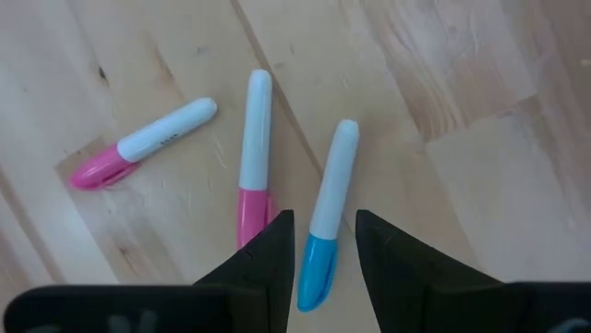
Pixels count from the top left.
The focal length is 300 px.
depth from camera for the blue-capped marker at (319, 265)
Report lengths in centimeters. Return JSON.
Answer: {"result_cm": 12.9}
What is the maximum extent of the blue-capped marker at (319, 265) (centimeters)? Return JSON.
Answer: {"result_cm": 8.5}
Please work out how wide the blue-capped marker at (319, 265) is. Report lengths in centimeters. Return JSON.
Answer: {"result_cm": 1.2}
